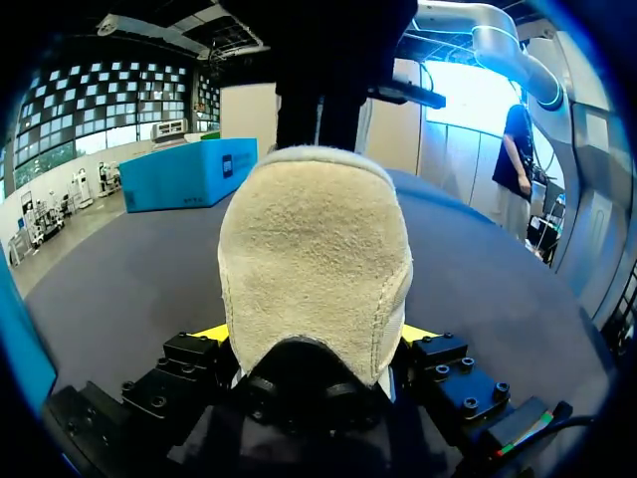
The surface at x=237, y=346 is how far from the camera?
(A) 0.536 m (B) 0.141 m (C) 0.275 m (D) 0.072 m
(D)
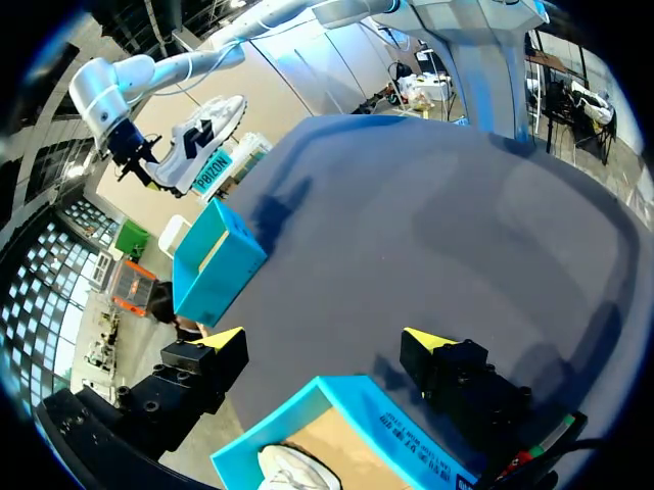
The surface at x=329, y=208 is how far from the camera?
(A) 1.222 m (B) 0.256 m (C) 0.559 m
(C)
